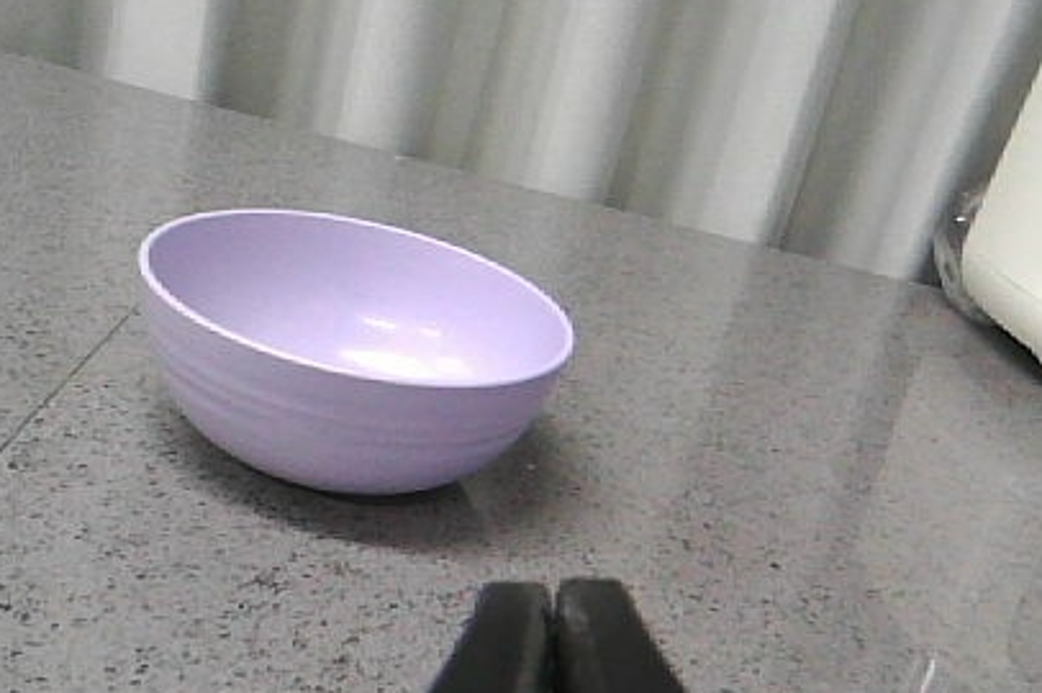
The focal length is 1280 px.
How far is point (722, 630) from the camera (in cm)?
38.5
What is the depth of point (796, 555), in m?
0.443
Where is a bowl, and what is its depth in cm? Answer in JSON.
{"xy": [424, 332], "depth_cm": 45.7}
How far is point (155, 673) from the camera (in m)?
0.303
